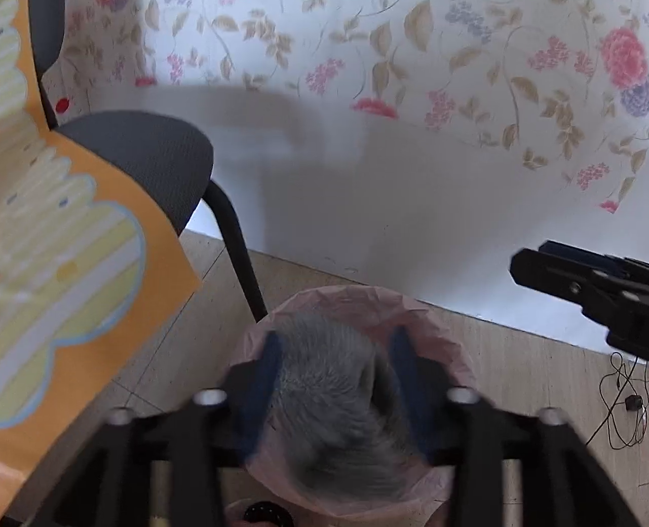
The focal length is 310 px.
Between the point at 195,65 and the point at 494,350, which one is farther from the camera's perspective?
the point at 494,350

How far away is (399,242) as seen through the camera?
2.073 ft

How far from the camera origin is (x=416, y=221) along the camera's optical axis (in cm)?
58.1

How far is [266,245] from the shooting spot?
761 mm

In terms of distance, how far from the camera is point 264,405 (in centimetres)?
8.0

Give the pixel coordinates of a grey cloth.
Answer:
(336, 407)

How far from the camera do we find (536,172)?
426 millimetres

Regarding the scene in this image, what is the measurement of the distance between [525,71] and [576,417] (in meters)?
0.807

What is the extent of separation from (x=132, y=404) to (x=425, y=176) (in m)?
0.699

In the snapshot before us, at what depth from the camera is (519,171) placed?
439 millimetres

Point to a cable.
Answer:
(625, 397)

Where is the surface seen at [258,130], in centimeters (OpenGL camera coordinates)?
(-12.5, 24.9, -54.2)

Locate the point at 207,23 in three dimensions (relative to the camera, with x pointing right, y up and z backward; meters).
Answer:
(-0.211, 0.423, -0.401)

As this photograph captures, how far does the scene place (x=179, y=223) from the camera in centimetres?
19.1

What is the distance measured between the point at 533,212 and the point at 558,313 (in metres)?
0.343

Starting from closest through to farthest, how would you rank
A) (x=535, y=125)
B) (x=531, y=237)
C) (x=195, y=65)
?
(x=535, y=125), (x=195, y=65), (x=531, y=237)

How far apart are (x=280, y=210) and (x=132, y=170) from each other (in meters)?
0.481

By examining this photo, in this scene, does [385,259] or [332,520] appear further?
[385,259]

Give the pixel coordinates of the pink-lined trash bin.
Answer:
(438, 332)

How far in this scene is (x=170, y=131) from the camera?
0.235 m
